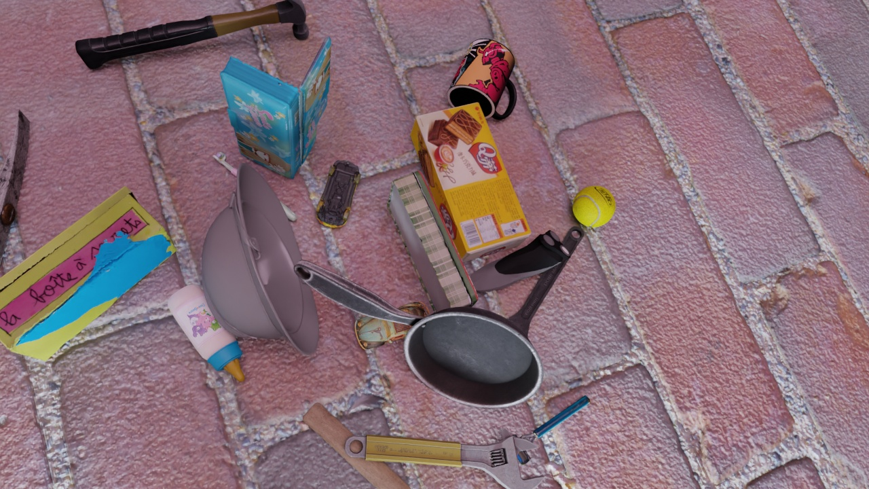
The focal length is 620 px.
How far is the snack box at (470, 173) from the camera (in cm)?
96.1
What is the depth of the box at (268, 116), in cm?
85.0
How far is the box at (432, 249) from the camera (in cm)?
88.9
